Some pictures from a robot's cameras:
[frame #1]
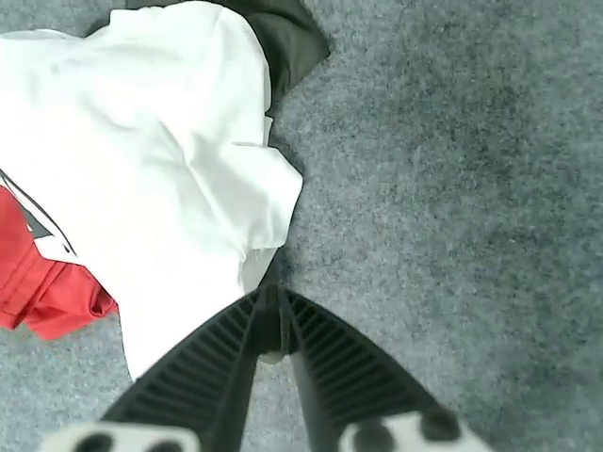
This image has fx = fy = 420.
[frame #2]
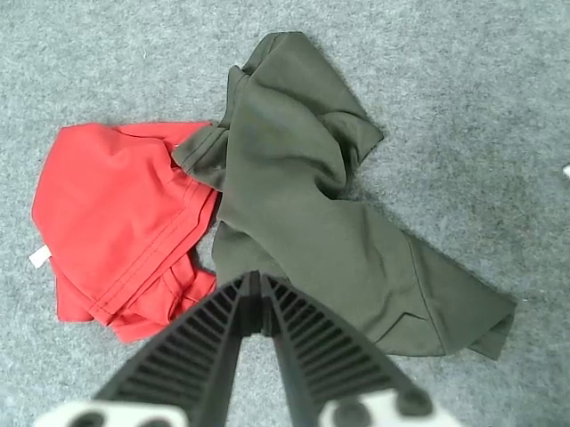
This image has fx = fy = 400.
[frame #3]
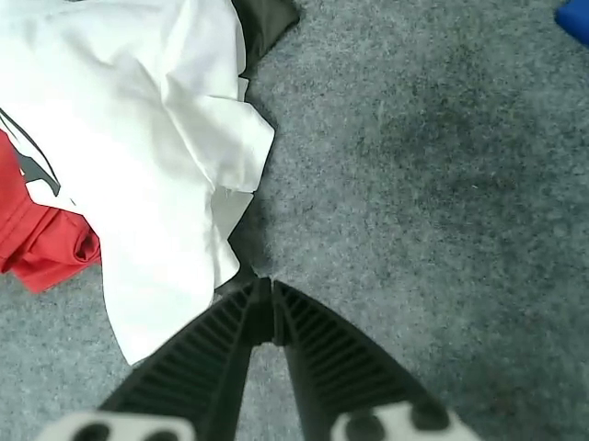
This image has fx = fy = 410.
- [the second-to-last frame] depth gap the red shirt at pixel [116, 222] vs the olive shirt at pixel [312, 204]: 0.064 m
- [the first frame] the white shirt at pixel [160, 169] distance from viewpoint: 0.196 m
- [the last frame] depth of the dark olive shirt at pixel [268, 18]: 0.259 m
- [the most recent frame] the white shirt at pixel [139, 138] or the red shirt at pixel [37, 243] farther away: The red shirt
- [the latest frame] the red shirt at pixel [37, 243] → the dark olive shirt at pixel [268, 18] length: 0.209 m
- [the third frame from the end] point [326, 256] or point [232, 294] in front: Point [232, 294]
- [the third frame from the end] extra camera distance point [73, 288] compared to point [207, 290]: 0.055 m
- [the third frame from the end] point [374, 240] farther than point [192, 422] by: 0.179 m
